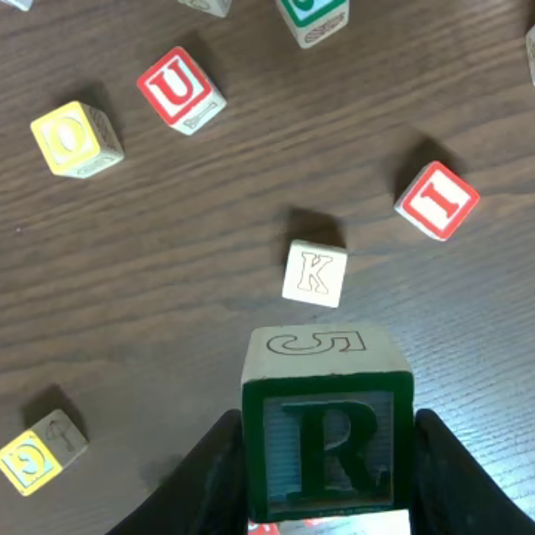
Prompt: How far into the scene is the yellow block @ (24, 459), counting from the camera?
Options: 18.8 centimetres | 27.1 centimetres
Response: 27.1 centimetres

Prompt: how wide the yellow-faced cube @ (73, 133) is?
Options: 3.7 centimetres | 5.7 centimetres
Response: 3.7 centimetres

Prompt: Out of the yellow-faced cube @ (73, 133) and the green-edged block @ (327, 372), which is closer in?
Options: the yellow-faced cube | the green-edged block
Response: the green-edged block

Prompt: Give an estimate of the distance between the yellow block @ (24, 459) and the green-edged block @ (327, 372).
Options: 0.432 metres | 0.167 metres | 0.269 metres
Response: 0.269 metres

